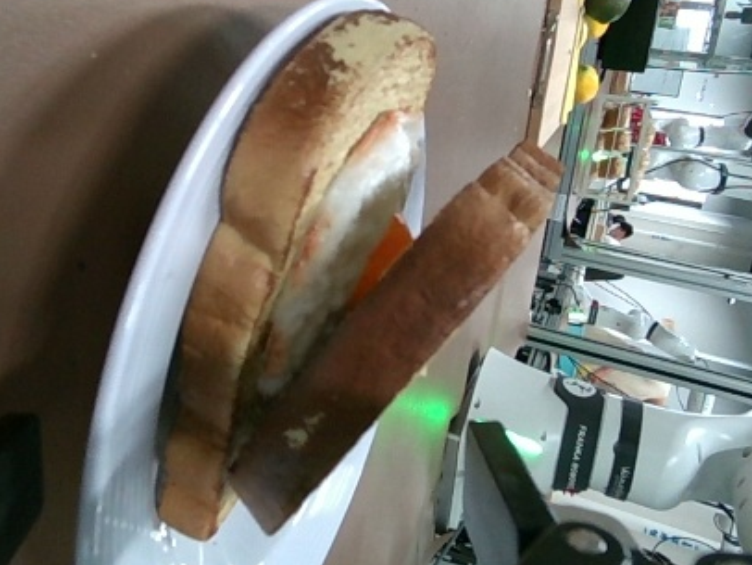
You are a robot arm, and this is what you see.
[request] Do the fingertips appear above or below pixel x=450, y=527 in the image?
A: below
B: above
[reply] B
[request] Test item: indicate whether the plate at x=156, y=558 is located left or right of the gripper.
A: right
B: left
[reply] B
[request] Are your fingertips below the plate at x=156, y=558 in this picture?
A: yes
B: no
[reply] B
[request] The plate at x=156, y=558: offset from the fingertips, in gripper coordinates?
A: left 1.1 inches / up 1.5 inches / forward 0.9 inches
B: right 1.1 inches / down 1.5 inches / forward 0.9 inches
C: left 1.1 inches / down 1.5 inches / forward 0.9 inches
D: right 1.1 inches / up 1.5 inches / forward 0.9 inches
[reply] C
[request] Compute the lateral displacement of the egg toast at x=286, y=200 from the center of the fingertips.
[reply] Right 0.3 inches.
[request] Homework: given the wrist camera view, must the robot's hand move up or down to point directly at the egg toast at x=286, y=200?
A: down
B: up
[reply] B
